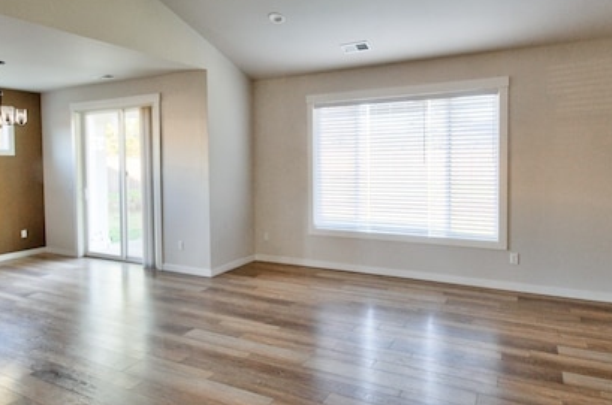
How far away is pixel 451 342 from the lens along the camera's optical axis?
3.38 meters

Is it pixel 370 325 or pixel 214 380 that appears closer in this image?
pixel 214 380

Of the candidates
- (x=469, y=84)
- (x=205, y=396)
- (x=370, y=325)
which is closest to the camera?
(x=205, y=396)

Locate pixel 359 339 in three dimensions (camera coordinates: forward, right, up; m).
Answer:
(3.47, 0.44, -1.10)

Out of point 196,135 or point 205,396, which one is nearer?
point 205,396

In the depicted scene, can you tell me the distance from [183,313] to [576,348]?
3343mm

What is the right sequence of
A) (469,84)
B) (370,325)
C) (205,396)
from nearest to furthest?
1. (205,396)
2. (370,325)
3. (469,84)

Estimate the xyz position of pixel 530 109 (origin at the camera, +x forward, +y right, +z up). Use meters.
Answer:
(4.33, 2.40, 1.00)

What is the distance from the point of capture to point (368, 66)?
16.7 ft

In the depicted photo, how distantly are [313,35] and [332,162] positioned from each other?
1.74 metres

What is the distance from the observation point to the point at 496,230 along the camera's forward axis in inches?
182

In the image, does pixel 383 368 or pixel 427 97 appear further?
pixel 427 97

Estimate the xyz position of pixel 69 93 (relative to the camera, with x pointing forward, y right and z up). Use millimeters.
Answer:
(6332, -3716, 1735)

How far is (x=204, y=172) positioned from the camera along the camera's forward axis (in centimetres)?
523

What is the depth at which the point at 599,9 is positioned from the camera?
352 centimetres

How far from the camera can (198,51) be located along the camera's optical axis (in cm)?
484

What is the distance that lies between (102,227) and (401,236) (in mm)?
4513

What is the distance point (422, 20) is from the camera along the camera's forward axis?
3934mm

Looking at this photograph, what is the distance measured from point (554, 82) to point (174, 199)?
185 inches

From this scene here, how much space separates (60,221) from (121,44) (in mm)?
3995

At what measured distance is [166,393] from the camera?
2730mm

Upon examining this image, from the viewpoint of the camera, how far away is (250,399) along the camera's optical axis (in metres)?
2.66

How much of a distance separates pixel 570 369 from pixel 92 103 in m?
6.48
